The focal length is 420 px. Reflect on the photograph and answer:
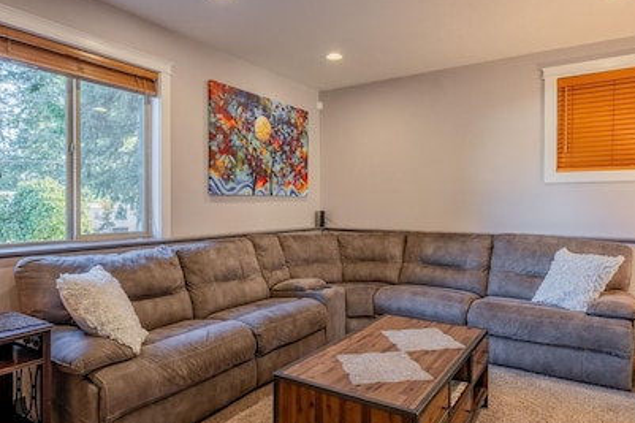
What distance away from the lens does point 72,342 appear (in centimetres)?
202

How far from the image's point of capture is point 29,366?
5.96 ft

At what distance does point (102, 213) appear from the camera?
2.99 m

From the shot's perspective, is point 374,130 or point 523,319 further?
point 374,130

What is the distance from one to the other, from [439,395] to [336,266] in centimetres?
251

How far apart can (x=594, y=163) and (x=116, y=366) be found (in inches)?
152

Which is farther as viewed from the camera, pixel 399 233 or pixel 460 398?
pixel 399 233

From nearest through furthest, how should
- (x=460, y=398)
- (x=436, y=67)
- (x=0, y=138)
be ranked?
1. (x=460, y=398)
2. (x=0, y=138)
3. (x=436, y=67)

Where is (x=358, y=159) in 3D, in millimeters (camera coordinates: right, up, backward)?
(476, 600, -4846)

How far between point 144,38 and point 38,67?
83cm

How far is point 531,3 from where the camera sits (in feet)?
9.25

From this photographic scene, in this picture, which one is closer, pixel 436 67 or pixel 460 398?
pixel 460 398

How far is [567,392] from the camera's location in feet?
8.91

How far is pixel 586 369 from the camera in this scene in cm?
281

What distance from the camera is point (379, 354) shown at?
6.83 feet

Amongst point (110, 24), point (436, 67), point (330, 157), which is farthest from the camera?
point (330, 157)

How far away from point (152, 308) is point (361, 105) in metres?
3.23

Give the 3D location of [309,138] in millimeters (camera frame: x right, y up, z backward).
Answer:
(-93, 852, -4933)

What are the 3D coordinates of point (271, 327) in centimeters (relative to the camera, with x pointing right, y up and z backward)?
(-30, -76, -275)

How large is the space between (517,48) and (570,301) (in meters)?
2.17

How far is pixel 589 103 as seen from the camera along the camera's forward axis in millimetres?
3600

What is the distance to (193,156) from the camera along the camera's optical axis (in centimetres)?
353

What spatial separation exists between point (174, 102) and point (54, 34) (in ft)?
3.12
